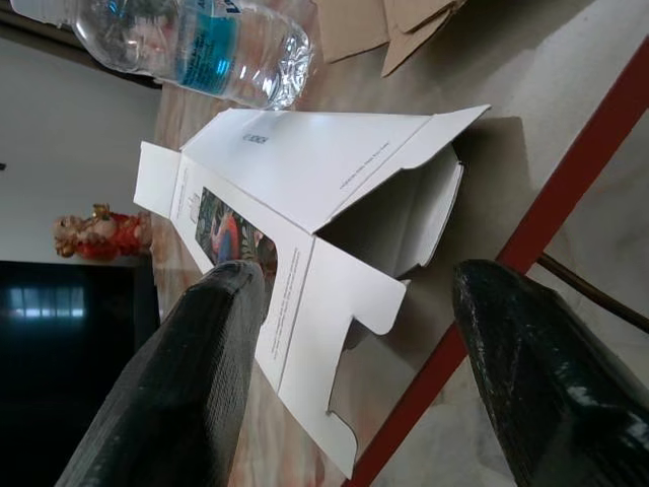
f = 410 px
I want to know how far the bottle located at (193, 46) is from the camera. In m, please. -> 0.208
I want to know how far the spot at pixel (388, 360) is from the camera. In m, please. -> 0.142
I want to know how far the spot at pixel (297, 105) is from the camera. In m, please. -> 0.265
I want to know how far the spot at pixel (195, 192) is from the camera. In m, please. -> 0.278
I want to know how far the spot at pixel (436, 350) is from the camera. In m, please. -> 0.124
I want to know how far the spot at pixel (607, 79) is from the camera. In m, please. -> 0.098
